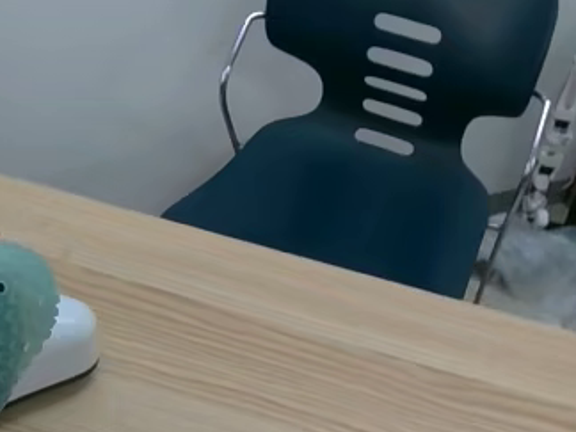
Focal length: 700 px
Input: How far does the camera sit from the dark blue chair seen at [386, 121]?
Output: 125.7 centimeters
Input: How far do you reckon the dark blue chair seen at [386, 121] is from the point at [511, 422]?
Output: 90.2 centimeters
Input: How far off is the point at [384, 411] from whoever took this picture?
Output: 40.4 centimeters
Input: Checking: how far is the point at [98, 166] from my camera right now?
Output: 133.5 centimeters
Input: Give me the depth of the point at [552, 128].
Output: 164.2 centimeters
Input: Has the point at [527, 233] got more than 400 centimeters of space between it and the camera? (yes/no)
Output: no
